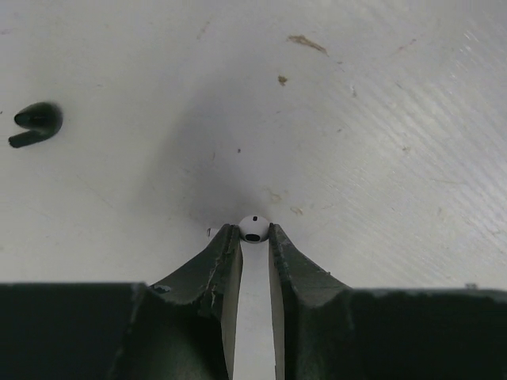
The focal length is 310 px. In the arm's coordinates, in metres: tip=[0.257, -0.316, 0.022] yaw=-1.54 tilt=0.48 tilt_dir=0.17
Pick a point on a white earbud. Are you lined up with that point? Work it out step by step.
White earbud: pixel (254, 226)
Spot straight below the gripper: (254, 230)
Offset right in the picture ~ 0.000 m
Offset up in the picture ~ 0.001 m
Picture right, in the arm's axes = (cos(yaw), sin(yaw)) = (cos(-1.54), sin(-1.54)) = (0.031, -1.000)
Picture up, in the arm's axes = (-sin(yaw), cos(yaw)) = (1.000, 0.031)
Move = offset right * picture right + offset up * picture up = 0.000 * (0.031, -1.000) + 0.001 * (1.000, 0.031) = (0.001, 0.000) m
New position = tip + move = (0.257, -0.316) + (0.001, 0.000) = (0.258, -0.316) m
Length of the move = sqrt(0.001**2 + 0.000**2) = 0.001 m
Lined up (within 0.02 m)? 0.001 < 0.02, so yes
